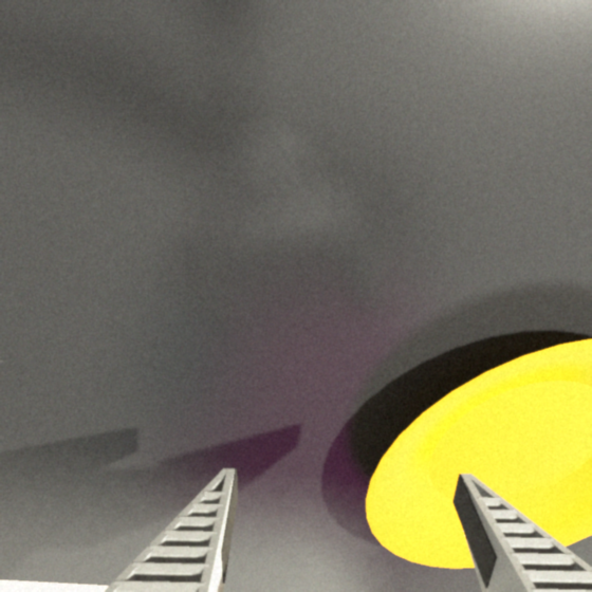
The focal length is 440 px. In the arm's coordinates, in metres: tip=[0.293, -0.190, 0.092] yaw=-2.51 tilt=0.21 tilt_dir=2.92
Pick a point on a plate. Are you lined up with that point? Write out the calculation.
Plate: at (499, 443)
Spot straight below the gripper: (320, 381)
Offset right in the picture ~ 0.086 m
Offset up in the picture ~ -0.045 m
Picture right, in the arm's axes = (cos(yaw), sin(yaw)) = (cos(-2.51), sin(-2.51)) = (-0.807, -0.590)
Picture up, in the arm's axes = (-sin(yaw), cos(yaw)) = (0.590, -0.807)
Move = offset right * picture right + offset up * picture up = 0.086 * (-0.807, -0.590) + (-0.045) * (0.590, -0.807) = (-0.096, -0.014) m
Target = tip + move = (0.293, -0.190) + (-0.096, -0.014) = (0.197, -0.204) m
Length of the move = sqrt((-0.096)**2 + (-0.014)**2) = 0.097 m
Lined up (within 0.02 m)? 0.097 >= 0.02, so no
